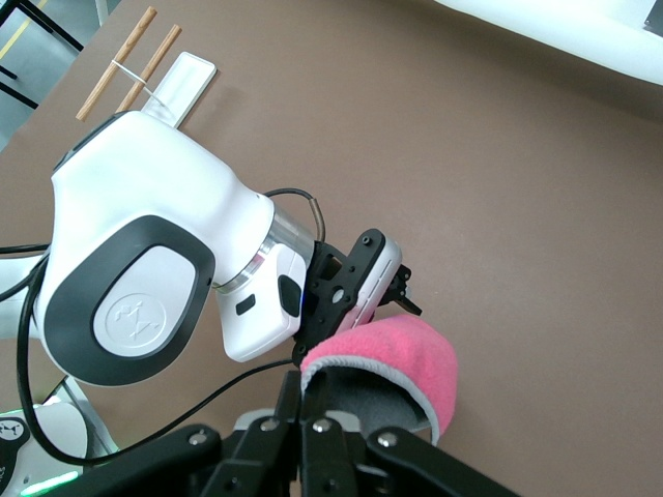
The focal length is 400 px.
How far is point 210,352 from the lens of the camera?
65.3 centimetres

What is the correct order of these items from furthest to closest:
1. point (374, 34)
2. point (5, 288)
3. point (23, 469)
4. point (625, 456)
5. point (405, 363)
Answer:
point (374, 34) → point (23, 469) → point (625, 456) → point (5, 288) → point (405, 363)

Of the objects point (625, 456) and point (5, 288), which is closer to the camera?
point (5, 288)

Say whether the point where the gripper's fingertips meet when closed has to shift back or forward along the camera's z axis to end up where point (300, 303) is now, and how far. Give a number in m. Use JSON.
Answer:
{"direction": "forward", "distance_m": 0.147}

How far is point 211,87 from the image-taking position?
812mm

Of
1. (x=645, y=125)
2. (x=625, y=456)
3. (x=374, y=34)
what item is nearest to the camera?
(x=625, y=456)

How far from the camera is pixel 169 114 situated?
81.9cm

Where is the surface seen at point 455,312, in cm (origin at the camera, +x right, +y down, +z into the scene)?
(16.8, 8.6, 55.4)

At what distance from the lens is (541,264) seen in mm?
536

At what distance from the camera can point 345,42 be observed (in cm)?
73.6

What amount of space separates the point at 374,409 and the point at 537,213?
0.469 m

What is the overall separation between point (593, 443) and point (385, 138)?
504 mm

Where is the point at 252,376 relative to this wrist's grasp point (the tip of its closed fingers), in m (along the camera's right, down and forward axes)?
(-0.116, 0.136, 0.457)

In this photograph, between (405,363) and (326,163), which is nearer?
(405,363)

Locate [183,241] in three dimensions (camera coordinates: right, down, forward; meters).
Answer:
(-0.100, -0.006, 0.265)

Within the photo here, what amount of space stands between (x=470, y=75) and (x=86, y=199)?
599mm

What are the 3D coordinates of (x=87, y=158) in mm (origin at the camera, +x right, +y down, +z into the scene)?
(-151, -56, 244)

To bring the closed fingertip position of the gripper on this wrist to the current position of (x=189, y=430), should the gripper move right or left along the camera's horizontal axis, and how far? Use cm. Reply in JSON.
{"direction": "left", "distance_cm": 3.0}

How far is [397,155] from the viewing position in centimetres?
64.4

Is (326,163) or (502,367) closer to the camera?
(502,367)

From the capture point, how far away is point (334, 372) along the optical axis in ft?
0.610

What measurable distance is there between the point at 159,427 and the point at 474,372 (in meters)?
0.502

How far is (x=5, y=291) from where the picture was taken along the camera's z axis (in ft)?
0.922

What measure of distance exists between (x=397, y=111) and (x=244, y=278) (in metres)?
0.467

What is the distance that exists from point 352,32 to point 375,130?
0.218 metres

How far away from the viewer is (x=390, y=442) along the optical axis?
0.107 metres

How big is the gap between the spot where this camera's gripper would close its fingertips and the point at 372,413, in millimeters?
40
